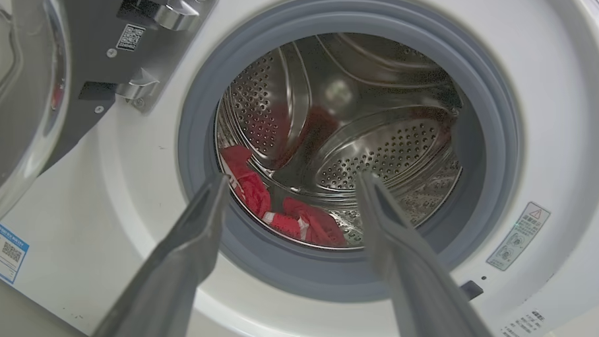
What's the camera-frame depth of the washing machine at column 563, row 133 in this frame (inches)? 11.5
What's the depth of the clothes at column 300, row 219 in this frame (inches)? 21.6
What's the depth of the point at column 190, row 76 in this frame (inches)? 12.7
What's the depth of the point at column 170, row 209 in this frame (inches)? 15.5
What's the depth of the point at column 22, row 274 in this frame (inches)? 18.0
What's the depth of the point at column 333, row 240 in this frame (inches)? 21.5
